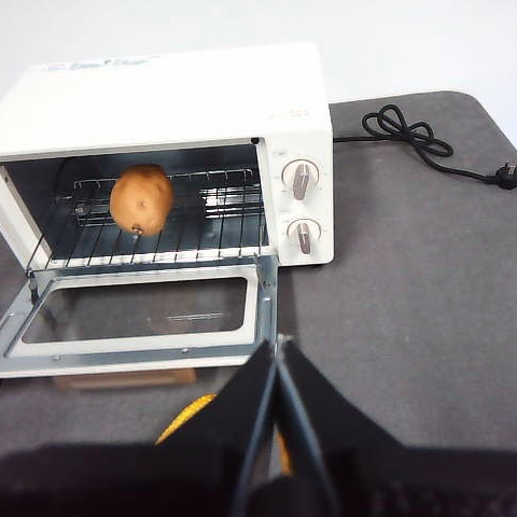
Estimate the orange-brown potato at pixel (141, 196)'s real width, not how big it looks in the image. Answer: 2.5 in
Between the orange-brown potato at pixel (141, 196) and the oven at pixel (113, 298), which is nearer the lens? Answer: the orange-brown potato
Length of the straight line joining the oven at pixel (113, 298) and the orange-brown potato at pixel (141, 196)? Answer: 5.9 in
